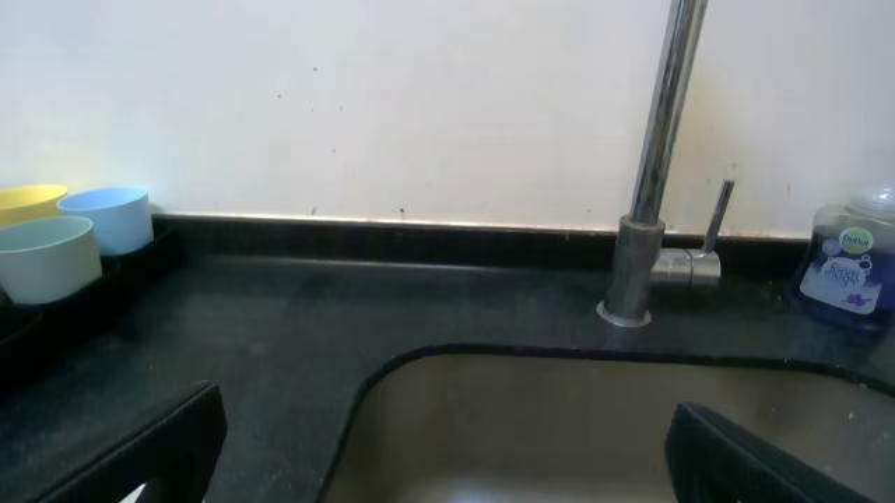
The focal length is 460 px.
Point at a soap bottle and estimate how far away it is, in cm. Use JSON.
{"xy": [843, 285], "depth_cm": 42.3}
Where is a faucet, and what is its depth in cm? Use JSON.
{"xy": [648, 264], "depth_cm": 40.1}
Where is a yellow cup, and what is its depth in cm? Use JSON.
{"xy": [25, 201], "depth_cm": 48.1}
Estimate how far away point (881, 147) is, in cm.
45.7
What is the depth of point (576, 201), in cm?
49.1
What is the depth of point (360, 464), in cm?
30.3
